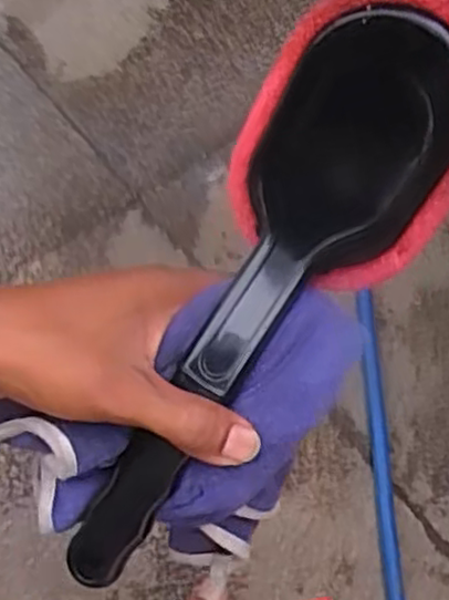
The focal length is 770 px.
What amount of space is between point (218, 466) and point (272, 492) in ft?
0.231

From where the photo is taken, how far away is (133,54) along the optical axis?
0.933 meters

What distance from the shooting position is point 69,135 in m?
0.876

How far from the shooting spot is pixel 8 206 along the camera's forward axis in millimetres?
834

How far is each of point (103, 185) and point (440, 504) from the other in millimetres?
474

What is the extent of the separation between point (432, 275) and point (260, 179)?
1.775ft

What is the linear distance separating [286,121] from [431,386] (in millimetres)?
526

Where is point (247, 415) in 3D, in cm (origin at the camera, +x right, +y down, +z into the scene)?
(0.9, 4.8, 32.4)

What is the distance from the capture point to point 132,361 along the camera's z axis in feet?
1.013

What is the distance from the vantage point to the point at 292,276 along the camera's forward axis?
0.330 m

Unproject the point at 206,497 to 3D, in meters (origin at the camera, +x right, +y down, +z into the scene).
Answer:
(-0.008, 0.086, 0.342)

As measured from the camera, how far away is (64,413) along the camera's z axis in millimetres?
307

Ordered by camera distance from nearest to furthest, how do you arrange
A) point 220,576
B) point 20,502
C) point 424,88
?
point 424,88
point 220,576
point 20,502

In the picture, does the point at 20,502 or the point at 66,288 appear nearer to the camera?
the point at 66,288

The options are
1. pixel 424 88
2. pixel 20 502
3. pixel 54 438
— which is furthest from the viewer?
pixel 20 502

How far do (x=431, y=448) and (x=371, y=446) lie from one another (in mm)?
60

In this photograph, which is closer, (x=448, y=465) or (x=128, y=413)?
(x=128, y=413)

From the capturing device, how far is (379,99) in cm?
29.9

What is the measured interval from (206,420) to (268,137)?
11.9 centimetres

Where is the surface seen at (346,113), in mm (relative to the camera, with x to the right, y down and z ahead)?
(48, -74, 305)

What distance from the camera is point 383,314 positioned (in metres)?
0.814

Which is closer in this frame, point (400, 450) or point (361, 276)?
point (361, 276)

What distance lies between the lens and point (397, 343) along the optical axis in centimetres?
80.3
